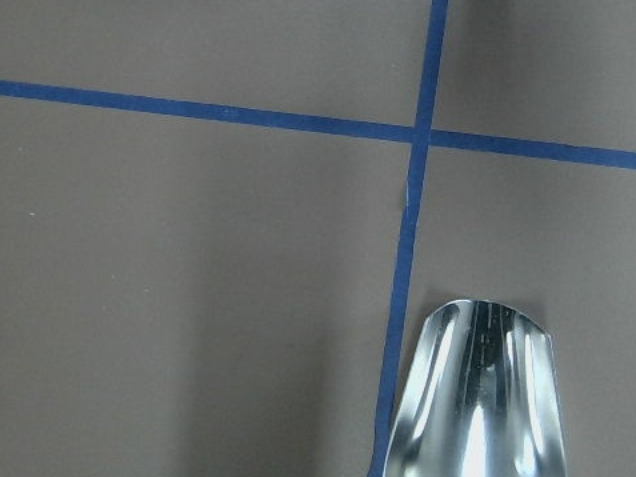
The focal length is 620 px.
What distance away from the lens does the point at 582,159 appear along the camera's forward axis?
360mm

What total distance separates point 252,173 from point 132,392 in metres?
0.157

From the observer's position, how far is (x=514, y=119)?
14.41 inches

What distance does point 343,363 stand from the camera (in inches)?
14.88

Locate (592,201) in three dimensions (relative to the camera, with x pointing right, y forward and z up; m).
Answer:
(0.163, 0.360, 0.022)

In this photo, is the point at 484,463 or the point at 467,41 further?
the point at 467,41

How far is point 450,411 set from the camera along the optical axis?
0.347 m

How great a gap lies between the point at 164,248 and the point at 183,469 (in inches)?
5.43

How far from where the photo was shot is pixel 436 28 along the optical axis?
0.373m

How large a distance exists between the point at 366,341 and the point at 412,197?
0.302 ft

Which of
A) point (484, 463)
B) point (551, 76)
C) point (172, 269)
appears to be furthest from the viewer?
point (172, 269)

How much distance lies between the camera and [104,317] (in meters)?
0.398

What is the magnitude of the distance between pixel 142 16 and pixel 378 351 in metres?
0.260

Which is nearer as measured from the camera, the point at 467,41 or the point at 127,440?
the point at 467,41

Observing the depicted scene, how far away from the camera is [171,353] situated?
0.392 metres

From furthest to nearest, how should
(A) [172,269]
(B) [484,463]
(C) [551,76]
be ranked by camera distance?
(A) [172,269]
(C) [551,76]
(B) [484,463]

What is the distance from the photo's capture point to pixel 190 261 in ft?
1.284

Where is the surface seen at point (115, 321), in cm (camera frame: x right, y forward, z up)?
(-12.8, 39.7, -5.3)

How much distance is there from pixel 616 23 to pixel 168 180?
290mm

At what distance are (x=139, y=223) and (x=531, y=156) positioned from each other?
24.7 centimetres

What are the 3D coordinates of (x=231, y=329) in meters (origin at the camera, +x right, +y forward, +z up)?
(-0.054, 0.387, -0.057)

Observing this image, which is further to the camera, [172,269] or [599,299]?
[172,269]

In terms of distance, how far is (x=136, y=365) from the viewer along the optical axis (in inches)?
15.54
